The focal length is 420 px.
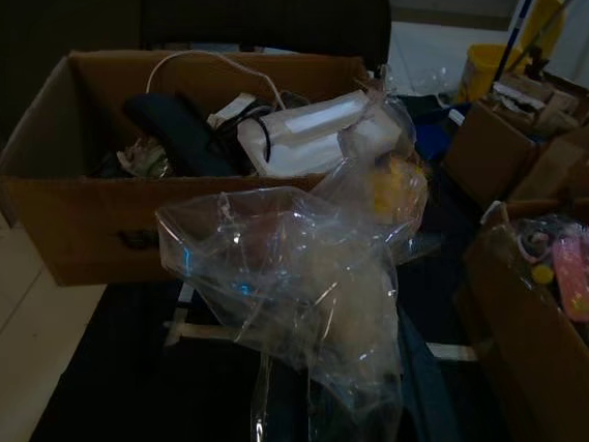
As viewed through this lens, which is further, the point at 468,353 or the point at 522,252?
the point at 468,353

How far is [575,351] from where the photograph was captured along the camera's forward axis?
57.6cm

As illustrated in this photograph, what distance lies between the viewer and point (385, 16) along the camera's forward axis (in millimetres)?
670

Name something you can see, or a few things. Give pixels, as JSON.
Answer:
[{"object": "crumpled clear plastic wrapper", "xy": [310, 286]}]

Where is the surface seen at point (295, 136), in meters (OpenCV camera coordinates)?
(0.002, -0.105, 0.522)

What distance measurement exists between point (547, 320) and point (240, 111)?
55.7 cm

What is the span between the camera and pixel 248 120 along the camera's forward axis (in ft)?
1.702

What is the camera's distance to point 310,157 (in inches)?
20.23

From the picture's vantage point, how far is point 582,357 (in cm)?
56.5

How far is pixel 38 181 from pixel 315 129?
307 millimetres

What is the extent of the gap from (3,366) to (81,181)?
69.6cm

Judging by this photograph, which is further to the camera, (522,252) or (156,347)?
(156,347)

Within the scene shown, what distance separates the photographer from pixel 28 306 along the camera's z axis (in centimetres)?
99.3

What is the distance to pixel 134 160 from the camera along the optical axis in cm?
58.2

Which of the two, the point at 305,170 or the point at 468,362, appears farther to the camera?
the point at 468,362

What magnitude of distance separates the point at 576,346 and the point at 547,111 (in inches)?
27.22

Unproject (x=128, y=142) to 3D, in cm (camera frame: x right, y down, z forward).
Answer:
(-28.5, -13.6, 73.2)

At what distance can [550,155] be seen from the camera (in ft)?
3.298
